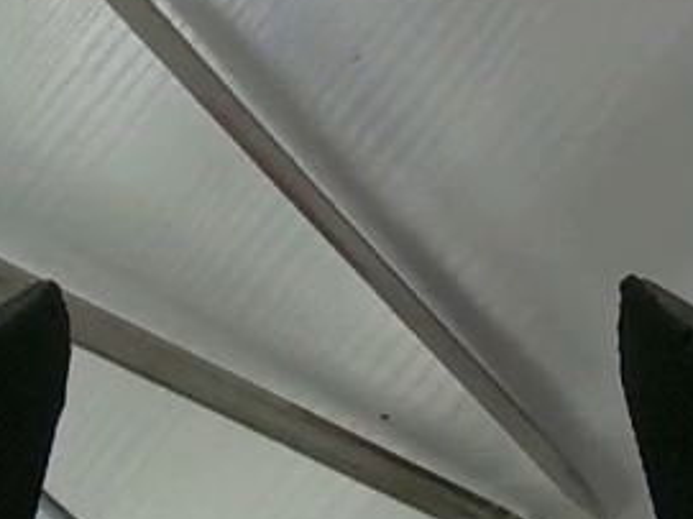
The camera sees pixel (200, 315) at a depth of 27.7 cm.
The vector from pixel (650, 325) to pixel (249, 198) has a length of 14.8 cm.
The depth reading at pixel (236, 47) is 25.4 cm.
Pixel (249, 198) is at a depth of 26.5 cm.
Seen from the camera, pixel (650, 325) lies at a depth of 13.5 cm.
